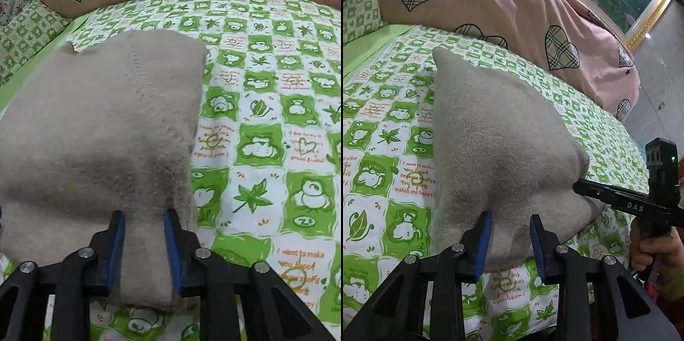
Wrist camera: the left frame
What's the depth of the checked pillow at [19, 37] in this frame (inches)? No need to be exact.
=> 16 inches
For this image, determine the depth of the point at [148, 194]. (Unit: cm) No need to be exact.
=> 12 centimeters
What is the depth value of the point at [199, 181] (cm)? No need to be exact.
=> 15 centimeters
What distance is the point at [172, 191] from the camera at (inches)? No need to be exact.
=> 5 inches
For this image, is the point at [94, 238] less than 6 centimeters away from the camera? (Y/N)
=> N
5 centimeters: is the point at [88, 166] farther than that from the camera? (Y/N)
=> Y
